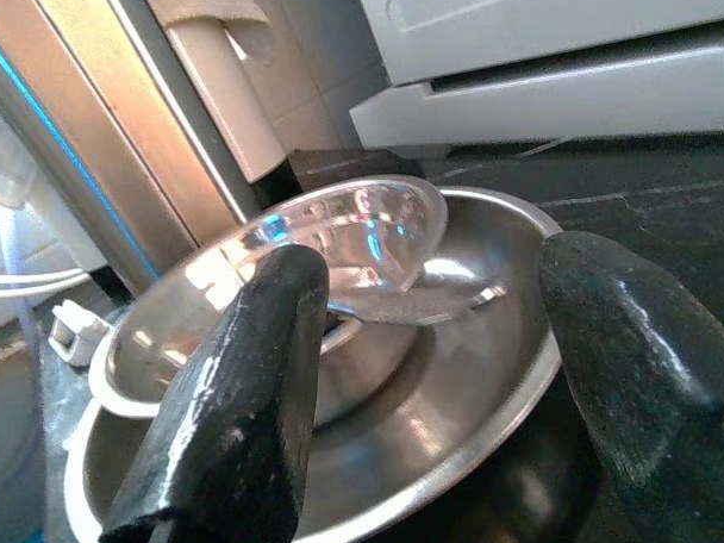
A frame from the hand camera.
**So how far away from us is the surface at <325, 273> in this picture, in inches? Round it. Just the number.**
4

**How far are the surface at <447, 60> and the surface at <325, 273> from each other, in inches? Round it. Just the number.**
15

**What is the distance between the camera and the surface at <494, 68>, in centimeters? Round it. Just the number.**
38

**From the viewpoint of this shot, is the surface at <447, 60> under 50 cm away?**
yes

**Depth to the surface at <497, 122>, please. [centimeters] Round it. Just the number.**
39

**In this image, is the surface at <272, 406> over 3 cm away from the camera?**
yes

